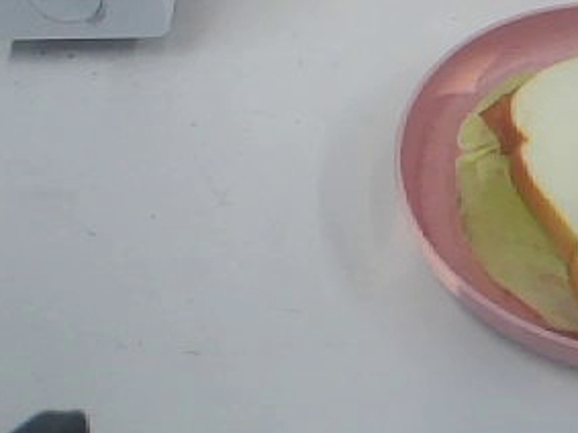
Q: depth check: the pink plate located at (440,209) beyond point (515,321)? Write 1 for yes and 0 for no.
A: 1
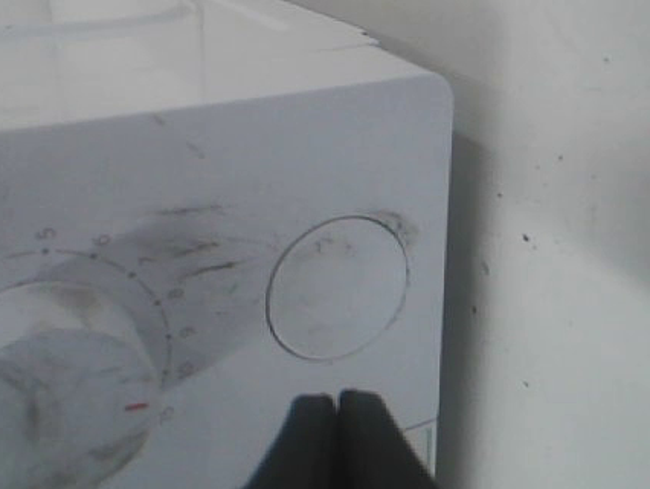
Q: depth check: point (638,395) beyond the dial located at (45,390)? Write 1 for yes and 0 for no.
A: 1
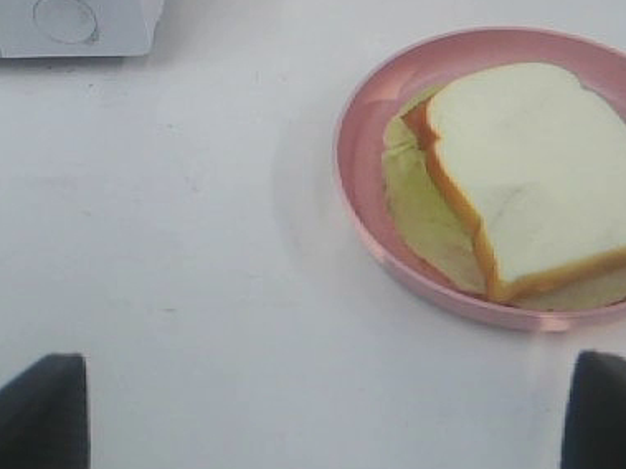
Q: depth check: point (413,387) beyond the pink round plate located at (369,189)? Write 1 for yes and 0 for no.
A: 0
